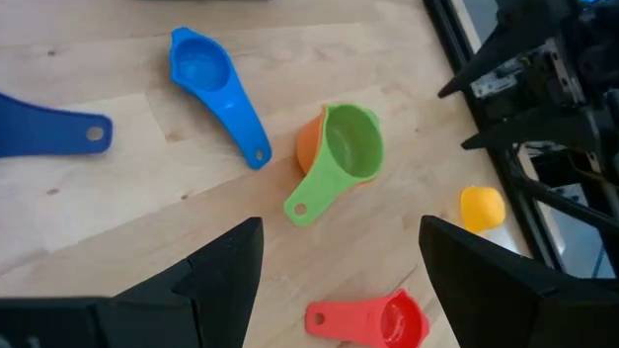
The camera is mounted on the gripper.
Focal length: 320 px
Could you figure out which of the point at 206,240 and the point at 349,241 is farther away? The point at 349,241
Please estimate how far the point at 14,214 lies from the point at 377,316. 29.4cm
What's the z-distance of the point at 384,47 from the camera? 47.6cm
